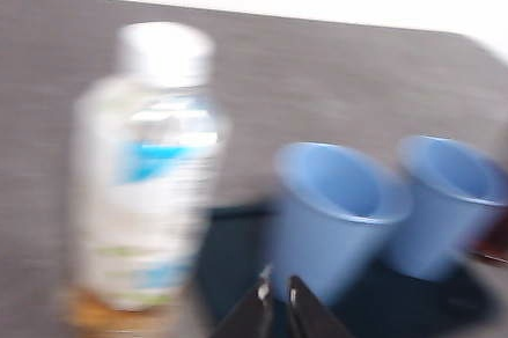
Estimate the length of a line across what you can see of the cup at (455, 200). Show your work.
Actual size ≈ 12.8 cm
Edges: (446, 277), (463, 143)
Size in the image = √((463 − 446)² + (277 − 143)²) = 135 px
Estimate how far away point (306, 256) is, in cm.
37.1
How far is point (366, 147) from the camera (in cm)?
63.8
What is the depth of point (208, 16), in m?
0.80
